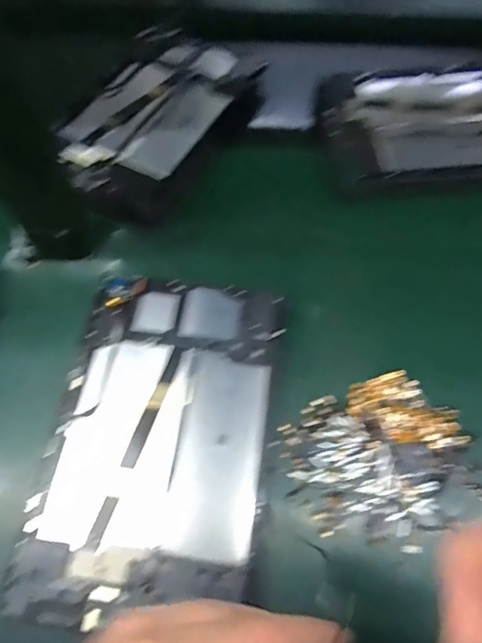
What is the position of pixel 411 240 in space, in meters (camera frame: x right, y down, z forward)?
(0.175, -0.084, 0.466)

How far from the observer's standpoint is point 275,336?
1.140ft

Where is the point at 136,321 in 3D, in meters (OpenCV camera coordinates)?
(-0.083, -0.001, 0.366)

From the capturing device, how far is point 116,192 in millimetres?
420

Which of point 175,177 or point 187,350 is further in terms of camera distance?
point 175,177

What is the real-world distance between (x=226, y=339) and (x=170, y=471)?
0.10 m

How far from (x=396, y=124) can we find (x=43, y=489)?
1.469 ft

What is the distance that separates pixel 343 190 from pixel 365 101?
108 millimetres

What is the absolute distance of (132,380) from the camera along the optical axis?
34.1 cm

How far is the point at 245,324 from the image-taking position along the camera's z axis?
0.36 m

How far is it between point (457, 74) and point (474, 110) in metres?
0.05

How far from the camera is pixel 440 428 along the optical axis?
1.093 feet

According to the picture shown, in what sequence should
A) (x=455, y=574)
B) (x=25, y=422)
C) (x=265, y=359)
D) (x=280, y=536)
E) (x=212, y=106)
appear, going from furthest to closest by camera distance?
(x=212, y=106) > (x=25, y=422) > (x=265, y=359) > (x=280, y=536) > (x=455, y=574)

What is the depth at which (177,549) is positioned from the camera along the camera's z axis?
29.3cm

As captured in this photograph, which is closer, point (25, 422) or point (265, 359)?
point (265, 359)

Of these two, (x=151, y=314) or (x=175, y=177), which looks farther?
(x=175, y=177)

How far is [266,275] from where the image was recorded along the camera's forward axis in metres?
0.47

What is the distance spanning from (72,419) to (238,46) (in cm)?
44.3

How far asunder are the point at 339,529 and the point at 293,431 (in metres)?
0.07

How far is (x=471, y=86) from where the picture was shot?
462mm

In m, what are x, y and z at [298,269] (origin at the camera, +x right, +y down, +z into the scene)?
(0.060, -0.054, 0.475)

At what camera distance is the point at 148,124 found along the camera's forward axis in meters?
0.46

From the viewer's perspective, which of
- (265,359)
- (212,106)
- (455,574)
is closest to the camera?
(455,574)
